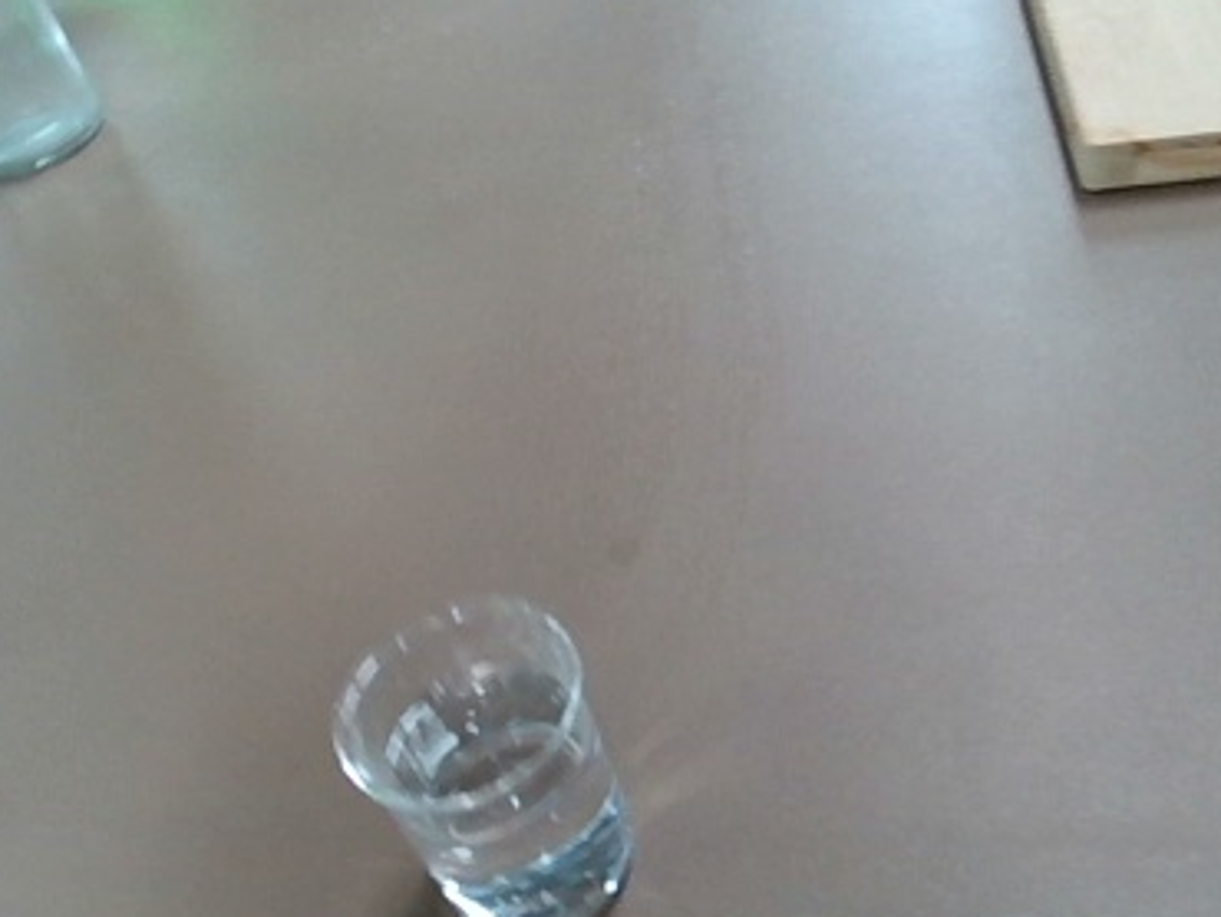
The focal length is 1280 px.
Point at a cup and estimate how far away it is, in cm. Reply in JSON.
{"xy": [466, 733], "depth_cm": 28.0}
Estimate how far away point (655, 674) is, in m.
0.32
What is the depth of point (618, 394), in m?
0.40
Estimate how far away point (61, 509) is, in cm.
41.4
